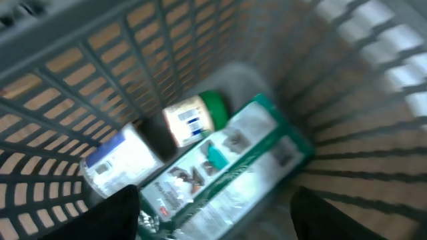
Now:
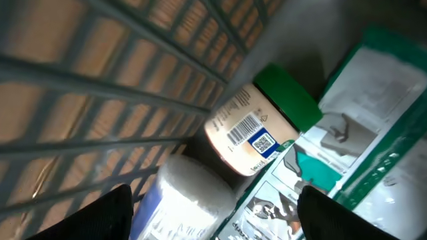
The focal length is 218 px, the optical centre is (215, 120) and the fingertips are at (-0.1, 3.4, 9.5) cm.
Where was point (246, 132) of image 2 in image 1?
[188, 116]
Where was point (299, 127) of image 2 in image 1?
[217, 124]
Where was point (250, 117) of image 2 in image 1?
[193, 110]
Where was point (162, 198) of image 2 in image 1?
[124, 140]
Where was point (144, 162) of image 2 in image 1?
[120, 117]
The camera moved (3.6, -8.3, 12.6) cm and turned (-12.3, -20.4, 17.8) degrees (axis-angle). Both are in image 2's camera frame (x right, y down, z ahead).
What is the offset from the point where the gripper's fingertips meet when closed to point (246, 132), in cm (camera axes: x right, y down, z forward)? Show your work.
Match in image 1: (188, 116)
Lens distortion: small
Without the rotation = (188, 116) rotated by (12.3, 20.4, -17.8) degrees = (258, 64)
Disparity in y = 64 - 132 = -68 px
Pixels from centre = 64 - 120 = -56 px
Depth = (focal length * move down - pixels from centre * move ahead) / disparity = (218 * (-8.3) - (-56) * 12.6) / (-68) = (-1809.4 - (-705.6)) / (-68) = -1103.8 / (-68) = 16.2 cm
Right of the camera = (x - centre x) * depth / focal length = (246 - 215) * 16.2 / 218 = 2.3 cm
Down from the camera = (y - centre y) * depth / focal length = (132 - 120) * 16.2 / 218 = 0.9 cm
Offset = (right, down, depth) - fingertips = (2.3, 0.9, 16.2) - (-0.1, 3.4, 9.5) = (2.4, -2.5, 6.7) cm
Between the fingers? no
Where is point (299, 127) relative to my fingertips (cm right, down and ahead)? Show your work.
Match in image 1: (217, 124)
Lens distortion: small
Without the rotation = (217, 124) rotated by (12.3, 20.4, -17.8) degrees = (292, 62)
Disparity in y = 62 - 127 = -65 px
Pixels from centre = 62 - 120 = -58 px
Depth = (focal length * move down - pixels from centre * move ahead) / disparity = (218 * (-8.3) - (-58) * 12.6) / (-65) = (-1809.4 - (-730.8)) / (-65) = -1078.6 / (-65) = 16.6 cm
Right of the camera = (x - centre x) * depth / focal length = (299 - 215) * 16.6 / 218 = 6.4 cm
Down from the camera = (y - centre y) * depth / focal length = (127 - 120) * 16.6 / 218 = 0.5 cm
Offset = (right, down, depth) - fingertips = (6.4, 0.5, 16.6) - (-0.1, 3.4, 9.5) = (6.5, -2.9, 7.1) cm
Between the fingers? no
